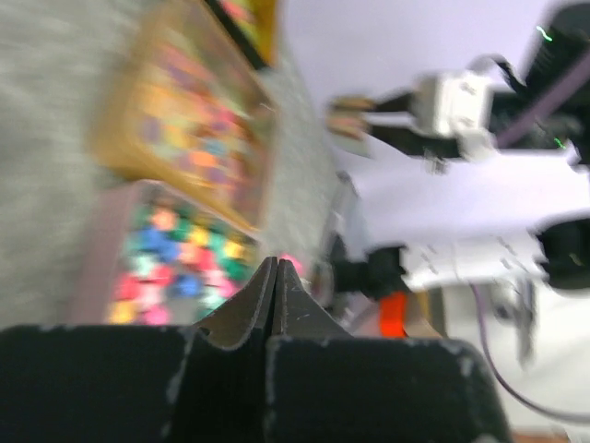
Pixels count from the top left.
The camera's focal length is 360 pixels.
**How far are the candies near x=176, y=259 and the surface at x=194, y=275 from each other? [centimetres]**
2.8 cm

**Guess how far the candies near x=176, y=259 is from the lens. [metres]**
0.339 m

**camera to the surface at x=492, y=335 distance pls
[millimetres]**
1211 mm

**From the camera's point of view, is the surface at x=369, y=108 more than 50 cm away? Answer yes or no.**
No

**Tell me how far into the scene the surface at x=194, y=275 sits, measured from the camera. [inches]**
14.1 in

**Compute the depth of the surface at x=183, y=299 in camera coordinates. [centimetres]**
35.0 cm

